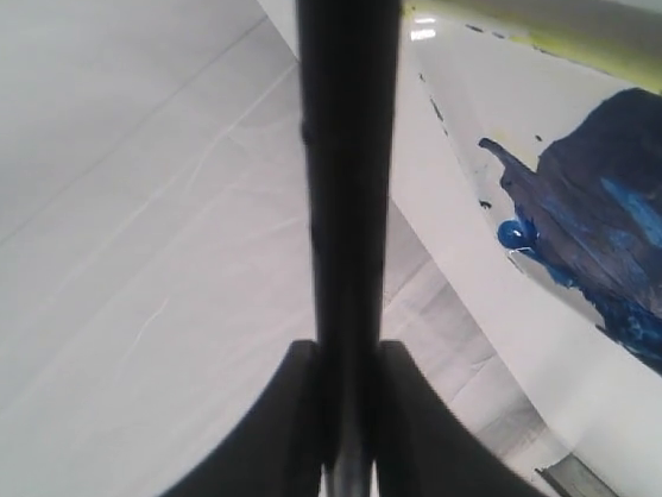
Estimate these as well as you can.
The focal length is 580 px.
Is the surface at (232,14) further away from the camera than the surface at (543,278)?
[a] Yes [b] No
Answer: [a] Yes
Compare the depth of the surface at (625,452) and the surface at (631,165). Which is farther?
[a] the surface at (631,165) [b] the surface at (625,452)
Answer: [b] the surface at (625,452)
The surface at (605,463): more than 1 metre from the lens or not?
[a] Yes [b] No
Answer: [b] No
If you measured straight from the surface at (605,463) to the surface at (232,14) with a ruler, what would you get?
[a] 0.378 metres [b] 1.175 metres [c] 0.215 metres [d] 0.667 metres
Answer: [d] 0.667 metres
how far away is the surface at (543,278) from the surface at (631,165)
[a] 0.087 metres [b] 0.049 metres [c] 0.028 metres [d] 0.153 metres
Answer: [d] 0.153 metres
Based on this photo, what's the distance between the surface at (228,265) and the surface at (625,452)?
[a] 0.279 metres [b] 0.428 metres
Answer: [b] 0.428 metres
